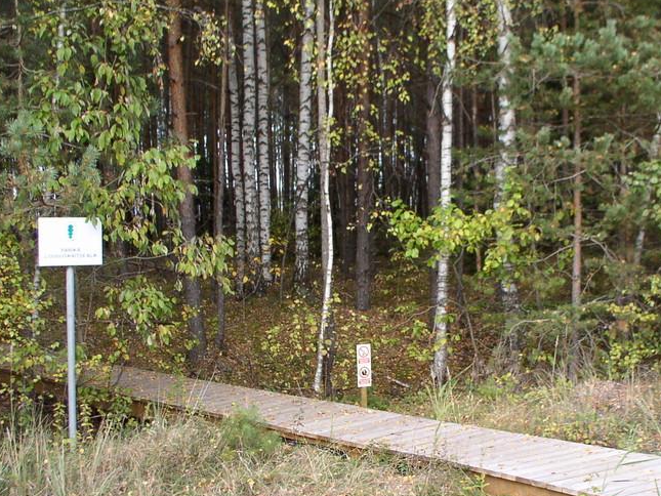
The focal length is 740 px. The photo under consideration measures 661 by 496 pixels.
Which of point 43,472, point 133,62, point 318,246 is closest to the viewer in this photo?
point 43,472

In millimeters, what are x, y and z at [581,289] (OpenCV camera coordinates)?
(3356, 553, 9666)

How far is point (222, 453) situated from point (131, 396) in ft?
9.02

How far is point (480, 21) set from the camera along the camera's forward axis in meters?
10.1

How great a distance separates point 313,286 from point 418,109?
9099mm

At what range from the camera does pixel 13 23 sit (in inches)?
337

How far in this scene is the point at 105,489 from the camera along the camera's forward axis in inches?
208

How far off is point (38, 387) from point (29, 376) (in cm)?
82

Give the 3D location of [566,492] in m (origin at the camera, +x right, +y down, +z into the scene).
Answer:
(1.40, 1.45, 4.26)

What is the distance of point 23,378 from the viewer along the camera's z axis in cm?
824

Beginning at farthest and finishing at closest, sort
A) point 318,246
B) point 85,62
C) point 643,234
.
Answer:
1. point 318,246
2. point 85,62
3. point 643,234

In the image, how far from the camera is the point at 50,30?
8436mm

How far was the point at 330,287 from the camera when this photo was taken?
32.4 feet

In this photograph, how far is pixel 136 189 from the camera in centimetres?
700

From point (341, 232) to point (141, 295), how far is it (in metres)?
14.0

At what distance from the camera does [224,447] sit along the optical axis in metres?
5.89

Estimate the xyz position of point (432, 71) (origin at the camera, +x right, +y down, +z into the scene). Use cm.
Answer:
(163, -280, 1177)

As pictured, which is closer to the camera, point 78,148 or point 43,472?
point 43,472

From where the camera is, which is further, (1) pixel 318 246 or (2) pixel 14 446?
(1) pixel 318 246

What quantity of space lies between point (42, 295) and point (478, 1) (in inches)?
267

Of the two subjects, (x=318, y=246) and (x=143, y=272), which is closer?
(x=143, y=272)

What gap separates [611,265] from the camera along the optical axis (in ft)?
28.9

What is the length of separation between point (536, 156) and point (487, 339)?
446 centimetres
